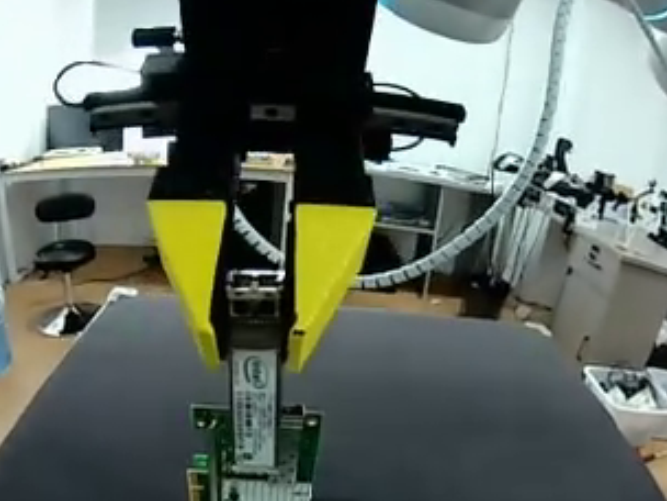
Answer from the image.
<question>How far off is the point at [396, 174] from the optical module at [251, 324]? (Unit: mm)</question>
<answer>Approx. 2455 millimeters</answer>
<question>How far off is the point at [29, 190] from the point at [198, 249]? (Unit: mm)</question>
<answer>Approx. 3019 millimeters</answer>
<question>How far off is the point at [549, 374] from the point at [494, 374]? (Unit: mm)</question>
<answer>Approx. 94 millimeters</answer>
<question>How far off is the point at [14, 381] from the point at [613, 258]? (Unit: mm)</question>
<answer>Approx. 2538 millimeters</answer>
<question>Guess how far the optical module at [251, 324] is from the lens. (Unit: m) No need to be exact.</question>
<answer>Approx. 0.13 meters</answer>
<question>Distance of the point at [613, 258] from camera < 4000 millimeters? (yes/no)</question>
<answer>Yes</answer>
